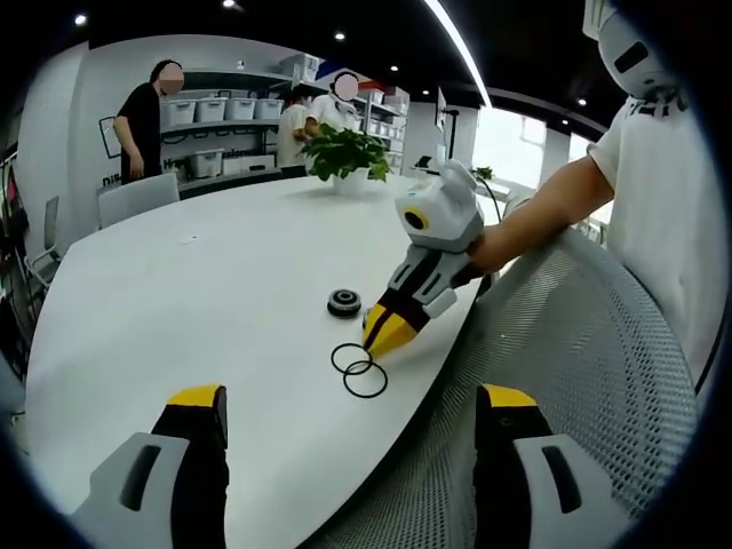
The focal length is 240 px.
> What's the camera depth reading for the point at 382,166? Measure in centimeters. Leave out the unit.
85.4
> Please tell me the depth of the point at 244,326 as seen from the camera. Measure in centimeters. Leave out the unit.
27.0
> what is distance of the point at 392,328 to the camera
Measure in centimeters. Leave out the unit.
22.0
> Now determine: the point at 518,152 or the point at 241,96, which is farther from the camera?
point at 518,152
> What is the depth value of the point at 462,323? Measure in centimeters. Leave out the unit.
31.9
